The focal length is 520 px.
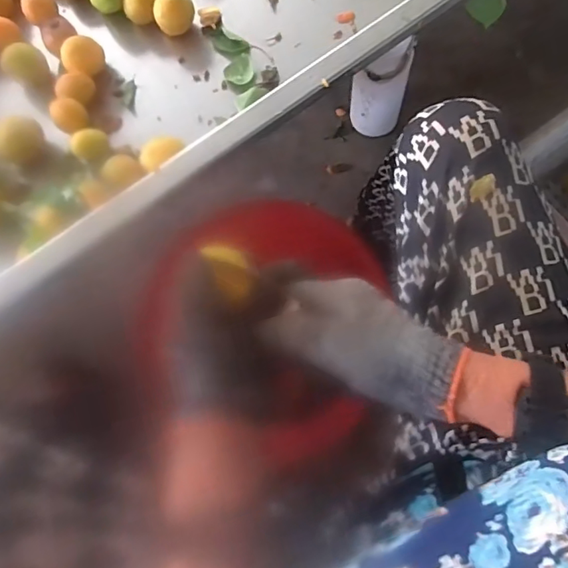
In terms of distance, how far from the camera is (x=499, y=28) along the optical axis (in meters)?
0.87

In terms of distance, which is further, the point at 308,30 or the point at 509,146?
the point at 308,30

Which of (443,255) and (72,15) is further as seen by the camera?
(72,15)

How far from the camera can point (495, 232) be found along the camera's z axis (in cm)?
39.9

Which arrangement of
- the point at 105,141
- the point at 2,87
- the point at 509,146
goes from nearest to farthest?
the point at 509,146, the point at 105,141, the point at 2,87

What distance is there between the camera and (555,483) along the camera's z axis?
268 mm

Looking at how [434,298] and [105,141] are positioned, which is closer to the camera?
[434,298]

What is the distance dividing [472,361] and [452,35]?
73.7 cm

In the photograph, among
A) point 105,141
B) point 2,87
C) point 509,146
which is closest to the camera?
point 509,146

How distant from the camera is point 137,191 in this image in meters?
0.45

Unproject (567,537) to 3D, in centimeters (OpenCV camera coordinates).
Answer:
(13.1, 11.4, 24.2)

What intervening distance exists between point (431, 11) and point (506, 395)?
373mm

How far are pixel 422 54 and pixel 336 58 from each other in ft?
1.57

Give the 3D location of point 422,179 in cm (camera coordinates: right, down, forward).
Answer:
(12.0, -9.2, 42.7)

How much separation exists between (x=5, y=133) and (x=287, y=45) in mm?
291

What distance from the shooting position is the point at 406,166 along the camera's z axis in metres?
0.45

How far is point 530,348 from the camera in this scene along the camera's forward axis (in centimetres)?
38.8

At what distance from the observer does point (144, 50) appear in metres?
0.57

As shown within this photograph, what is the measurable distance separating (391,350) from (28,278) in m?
0.30

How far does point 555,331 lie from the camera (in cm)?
38.8

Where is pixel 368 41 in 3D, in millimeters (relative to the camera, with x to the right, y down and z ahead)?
(81, -231, 462)

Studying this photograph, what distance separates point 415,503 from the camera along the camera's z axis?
0.36 m

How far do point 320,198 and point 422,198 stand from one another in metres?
0.51
